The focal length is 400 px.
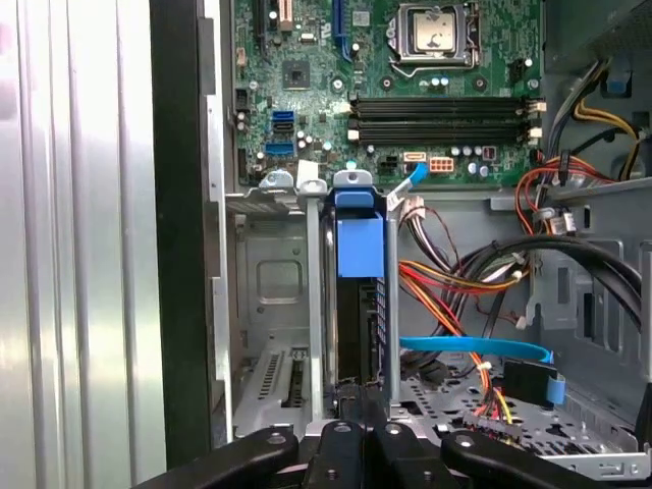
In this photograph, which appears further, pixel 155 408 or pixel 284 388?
pixel 155 408

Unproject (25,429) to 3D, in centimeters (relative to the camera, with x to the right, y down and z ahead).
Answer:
(-24.9, 14.9, 33.0)

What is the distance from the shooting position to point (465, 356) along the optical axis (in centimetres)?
34.0

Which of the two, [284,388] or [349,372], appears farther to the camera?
[284,388]

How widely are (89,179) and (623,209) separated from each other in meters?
0.385

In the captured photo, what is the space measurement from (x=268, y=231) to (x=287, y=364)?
107 mm

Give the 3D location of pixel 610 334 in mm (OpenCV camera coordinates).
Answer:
(208, 62, 291)

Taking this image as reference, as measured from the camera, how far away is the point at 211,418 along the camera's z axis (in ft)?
0.550

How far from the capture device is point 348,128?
0.299 m

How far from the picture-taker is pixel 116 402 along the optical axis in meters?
0.334

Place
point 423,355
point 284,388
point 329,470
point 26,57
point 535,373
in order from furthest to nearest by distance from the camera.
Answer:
point 26,57, point 423,355, point 284,388, point 535,373, point 329,470

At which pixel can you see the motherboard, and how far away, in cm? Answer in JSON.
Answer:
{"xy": [408, 61], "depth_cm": 31.4}

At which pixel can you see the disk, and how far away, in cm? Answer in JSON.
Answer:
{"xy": [360, 249], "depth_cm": 18.2}

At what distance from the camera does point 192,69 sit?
0.160m

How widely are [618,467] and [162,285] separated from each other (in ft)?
0.706

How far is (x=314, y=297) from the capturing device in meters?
0.185

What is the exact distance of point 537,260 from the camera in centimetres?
28.4

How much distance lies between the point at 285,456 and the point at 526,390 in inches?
3.31

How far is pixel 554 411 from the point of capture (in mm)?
245

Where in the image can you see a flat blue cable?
(469, 344)
